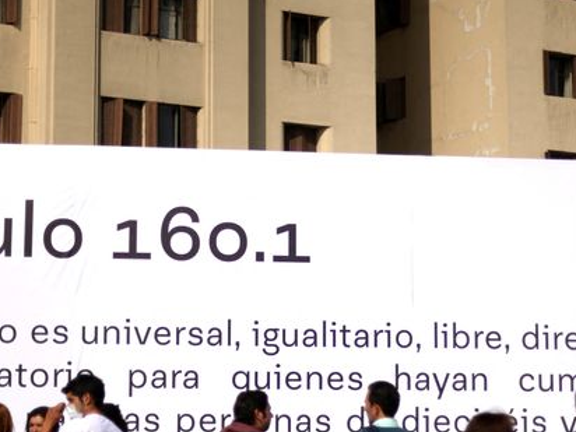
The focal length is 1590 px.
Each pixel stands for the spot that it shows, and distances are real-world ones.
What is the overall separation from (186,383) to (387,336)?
5.15 ft

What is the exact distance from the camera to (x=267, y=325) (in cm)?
1203

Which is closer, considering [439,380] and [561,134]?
[439,380]

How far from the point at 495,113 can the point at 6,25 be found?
33.1 ft

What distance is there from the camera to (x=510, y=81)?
1258 inches

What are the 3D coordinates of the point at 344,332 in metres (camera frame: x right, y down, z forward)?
(0.43, 0.88, 12.08)

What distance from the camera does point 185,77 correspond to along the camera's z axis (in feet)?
94.9

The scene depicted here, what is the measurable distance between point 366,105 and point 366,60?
0.90 metres

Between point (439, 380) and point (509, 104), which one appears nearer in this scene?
point (439, 380)

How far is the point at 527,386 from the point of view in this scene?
12.2 metres

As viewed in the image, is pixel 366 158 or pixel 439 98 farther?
pixel 439 98

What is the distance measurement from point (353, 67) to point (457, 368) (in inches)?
754

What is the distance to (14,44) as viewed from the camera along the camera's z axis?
91.0ft

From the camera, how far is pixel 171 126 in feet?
94.7

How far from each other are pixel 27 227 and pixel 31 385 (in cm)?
118

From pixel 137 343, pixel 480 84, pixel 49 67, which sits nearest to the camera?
pixel 137 343

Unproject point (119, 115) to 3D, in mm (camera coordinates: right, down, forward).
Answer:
(-2950, -1764, 28032)

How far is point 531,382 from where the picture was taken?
12.2 m

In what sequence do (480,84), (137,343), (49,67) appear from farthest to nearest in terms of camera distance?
(480,84) > (49,67) > (137,343)

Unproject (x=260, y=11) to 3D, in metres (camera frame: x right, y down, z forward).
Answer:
(-0.51, -3.84, 30.03)

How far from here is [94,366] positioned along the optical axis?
1184 cm

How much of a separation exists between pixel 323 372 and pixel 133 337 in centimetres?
145

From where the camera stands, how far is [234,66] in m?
29.3
